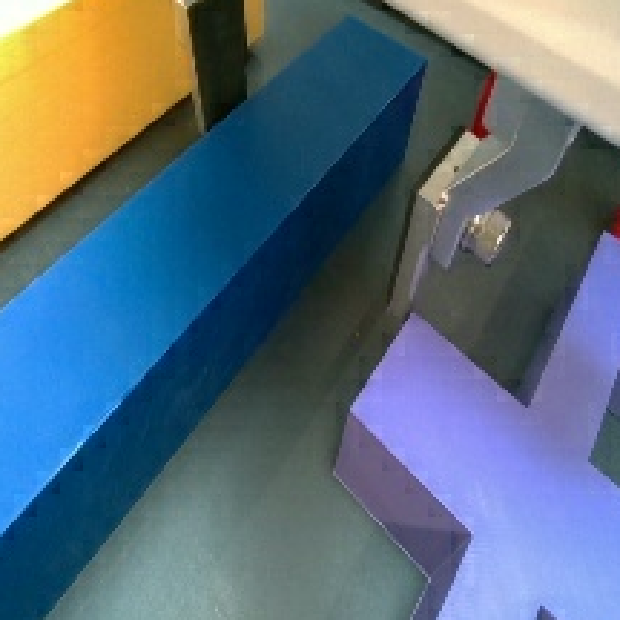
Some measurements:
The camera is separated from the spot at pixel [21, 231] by 16.1 centimeters.
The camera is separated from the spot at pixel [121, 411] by 9.8 centimeters.
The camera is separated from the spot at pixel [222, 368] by 13.4 centimeters.
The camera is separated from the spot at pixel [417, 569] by 12.4 centimeters.
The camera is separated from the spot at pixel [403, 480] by 10.8 centimeters.
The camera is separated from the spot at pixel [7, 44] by 12.8 centimeters.
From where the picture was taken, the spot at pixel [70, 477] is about 9.3 centimeters away.
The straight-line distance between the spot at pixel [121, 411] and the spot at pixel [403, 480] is 6.6 centimeters.
